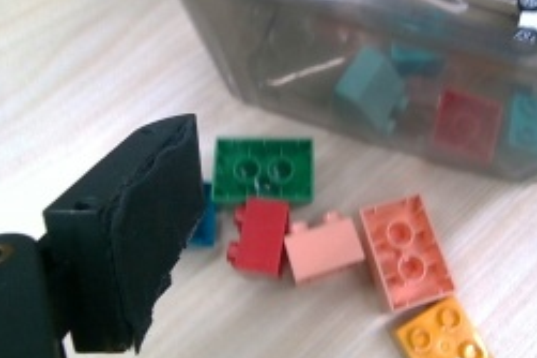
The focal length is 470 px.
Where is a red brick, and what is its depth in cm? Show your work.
Pixel: (257, 236)
Opposite edges: (252, 272), (264, 200)
Apparent size = √((264 - 252)² + (272 - 200)²) = 73 px
Actual size ≈ 3.1 cm
Distance from the camera = focal length · actual size / apparent size = 470 · 3.1 / 73 = 20.0 cm
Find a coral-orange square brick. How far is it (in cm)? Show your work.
Pixel: (405, 249)
Opposite edges: (390, 202), (421, 303)
Apparent size = √((421 - 390)² + (303 - 202)²) = 106 px
Actual size ≈ 4.7 cm
Distance from the camera = focal length · actual size / apparent size = 470 · 4.7 / 106 = 20.8 cm
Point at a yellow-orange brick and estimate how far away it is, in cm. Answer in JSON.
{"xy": [441, 339], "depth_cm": 20.3}
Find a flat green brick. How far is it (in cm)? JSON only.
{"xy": [264, 170], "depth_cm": 23.1}
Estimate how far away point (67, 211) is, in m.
0.063
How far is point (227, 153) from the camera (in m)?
0.232
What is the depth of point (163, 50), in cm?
27.7
